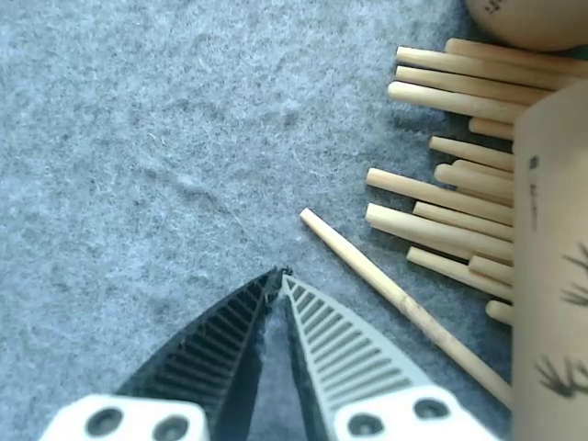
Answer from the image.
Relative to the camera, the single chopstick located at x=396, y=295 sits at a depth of 5 inches.
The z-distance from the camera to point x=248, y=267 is 5 inches.
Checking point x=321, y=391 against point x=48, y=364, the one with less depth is point x=321, y=391.
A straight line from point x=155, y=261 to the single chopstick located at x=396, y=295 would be 3 inches long.
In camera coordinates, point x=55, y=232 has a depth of 6 inches.
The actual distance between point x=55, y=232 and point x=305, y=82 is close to 4 inches.
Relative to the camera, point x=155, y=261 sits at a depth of 6 inches.
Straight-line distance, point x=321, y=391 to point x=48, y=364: 4 inches.
